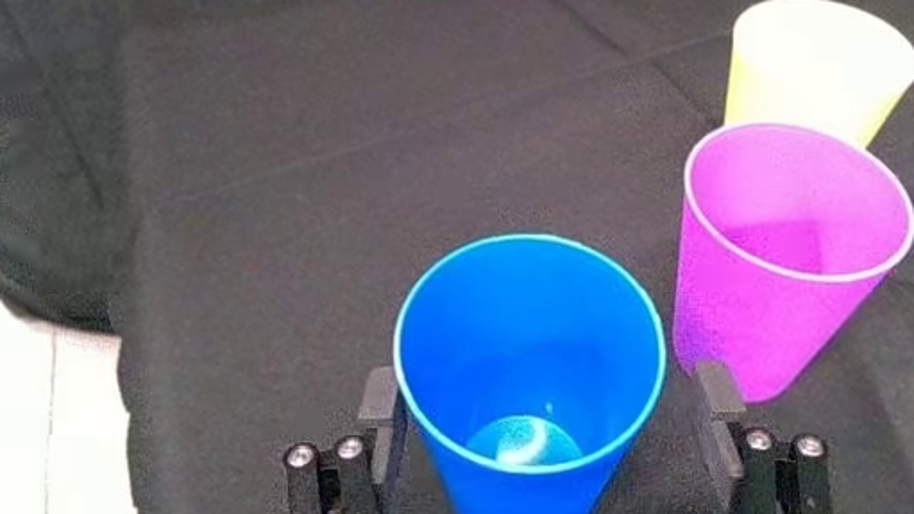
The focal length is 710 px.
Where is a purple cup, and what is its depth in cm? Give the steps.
Position in the image: (800, 221)
Edge pixels: (675, 342), (849, 145)
Size in pixels = sqrt((849 - 675)**2 + (342 - 145)**2) = 263 px
Real size ~ 8.7 cm
Distance = focal length * real size / size in pixels = 710 * 8.7 / 263 = 23.5 cm
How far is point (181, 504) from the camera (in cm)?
21.8
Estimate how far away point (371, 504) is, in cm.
14.2
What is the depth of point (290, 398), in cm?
24.3
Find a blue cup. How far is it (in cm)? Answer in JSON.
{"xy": [528, 346], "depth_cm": 21.4}
